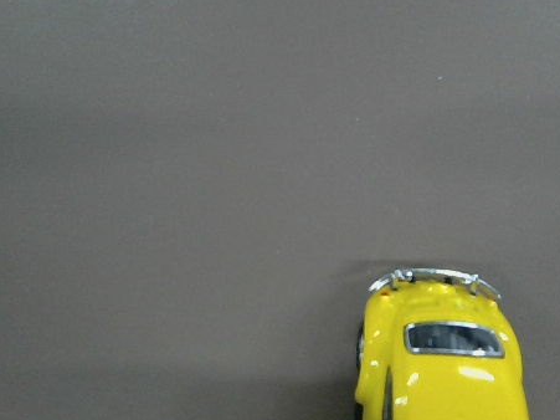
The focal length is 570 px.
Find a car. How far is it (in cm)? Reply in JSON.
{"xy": [438, 388], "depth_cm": 14.8}
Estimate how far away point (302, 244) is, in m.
0.197
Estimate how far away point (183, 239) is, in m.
0.197
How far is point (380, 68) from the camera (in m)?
0.229
